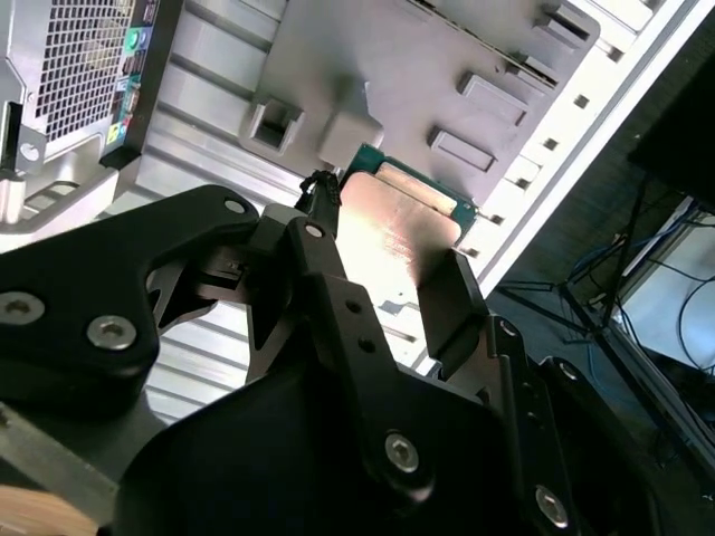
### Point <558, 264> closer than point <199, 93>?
No.

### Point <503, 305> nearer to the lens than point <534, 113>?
No.

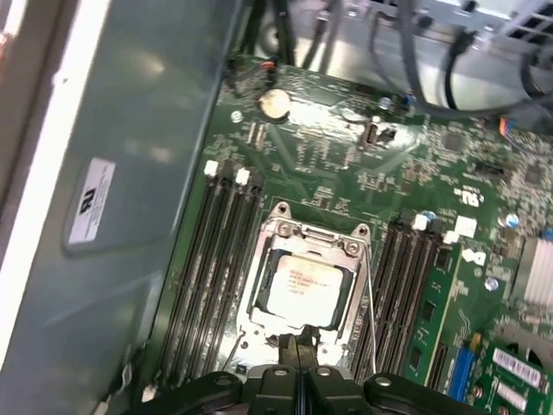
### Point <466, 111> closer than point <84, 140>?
No.

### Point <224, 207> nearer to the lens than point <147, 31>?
No.

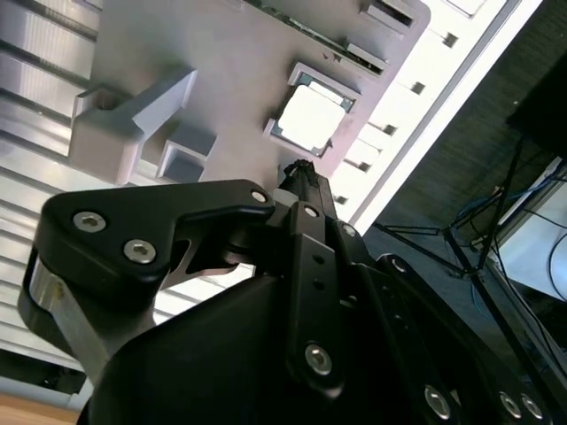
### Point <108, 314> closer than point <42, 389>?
Yes.

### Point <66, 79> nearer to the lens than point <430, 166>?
Yes.

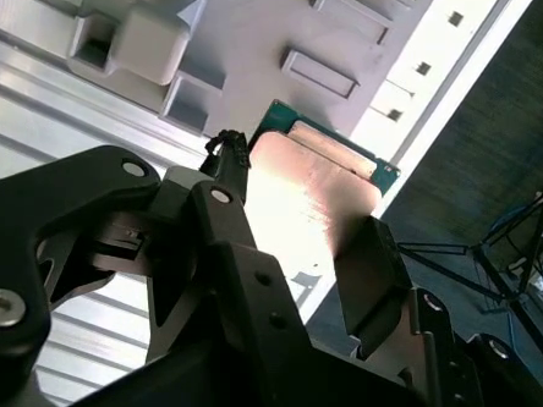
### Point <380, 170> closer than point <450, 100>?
Yes.

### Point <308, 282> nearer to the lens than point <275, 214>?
No.

